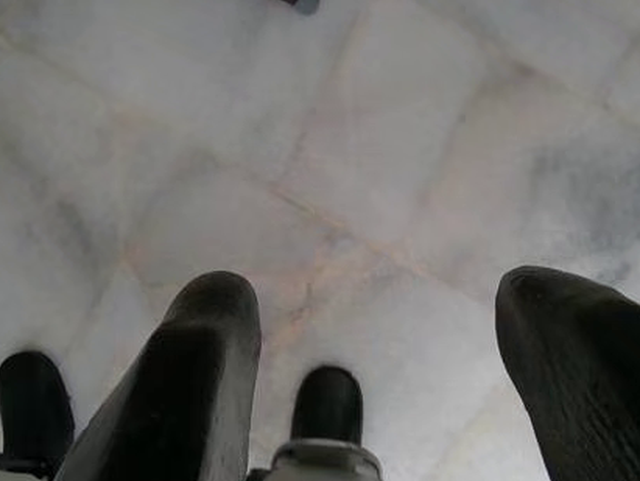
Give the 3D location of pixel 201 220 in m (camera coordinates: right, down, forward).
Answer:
(-0.128, -0.021, 0.679)

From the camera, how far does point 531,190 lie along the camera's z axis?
0.670 m

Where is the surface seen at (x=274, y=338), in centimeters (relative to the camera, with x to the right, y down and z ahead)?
(-4.8, 10.4, 66.3)

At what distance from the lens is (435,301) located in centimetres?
66.2

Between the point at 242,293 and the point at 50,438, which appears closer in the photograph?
the point at 242,293

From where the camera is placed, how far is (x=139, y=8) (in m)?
0.705

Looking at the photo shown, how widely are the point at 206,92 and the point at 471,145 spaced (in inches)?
11.59

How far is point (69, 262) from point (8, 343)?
0.109 m

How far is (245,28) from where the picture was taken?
2.288 ft

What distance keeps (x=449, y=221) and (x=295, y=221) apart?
6.46 inches

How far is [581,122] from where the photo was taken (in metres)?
0.676

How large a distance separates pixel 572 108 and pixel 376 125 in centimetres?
21.1

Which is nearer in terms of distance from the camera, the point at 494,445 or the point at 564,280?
the point at 564,280

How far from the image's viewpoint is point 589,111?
677 mm

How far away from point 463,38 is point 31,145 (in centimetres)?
49.1

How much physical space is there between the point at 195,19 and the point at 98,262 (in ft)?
0.950

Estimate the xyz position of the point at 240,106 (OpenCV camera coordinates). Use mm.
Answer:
(-87, -146, 690)

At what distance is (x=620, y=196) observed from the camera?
66.8 cm

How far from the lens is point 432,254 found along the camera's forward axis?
2.188 feet

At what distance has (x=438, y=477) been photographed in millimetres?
644
